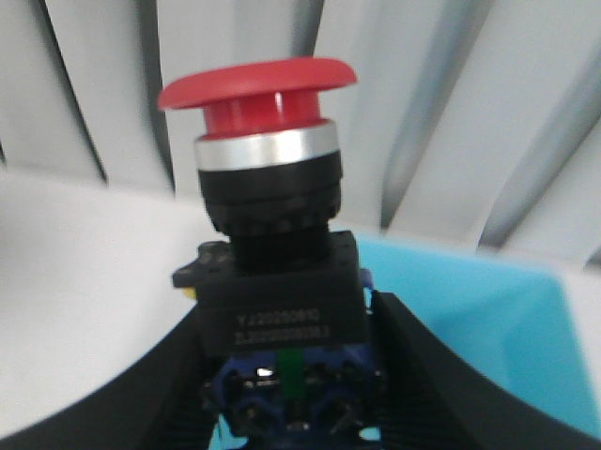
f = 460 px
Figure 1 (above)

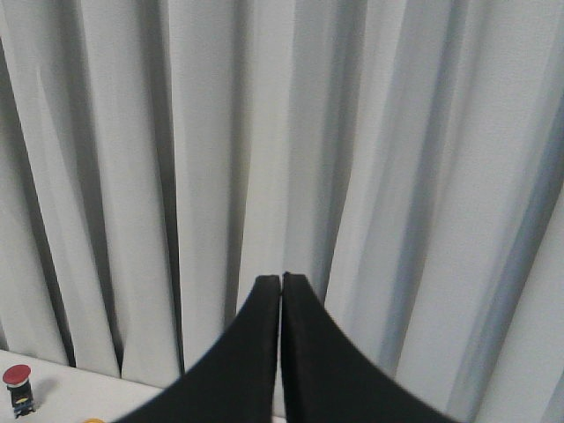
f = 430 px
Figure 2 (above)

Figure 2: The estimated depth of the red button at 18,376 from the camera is 67.1 centimetres.
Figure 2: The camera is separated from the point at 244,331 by 8.3 centimetres.
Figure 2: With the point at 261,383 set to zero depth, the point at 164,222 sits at 56.9 centimetres.
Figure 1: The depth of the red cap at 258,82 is 7.7 centimetres.
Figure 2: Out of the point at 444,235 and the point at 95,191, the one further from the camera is the point at 95,191.
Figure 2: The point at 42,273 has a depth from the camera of 72.5 centimetres.
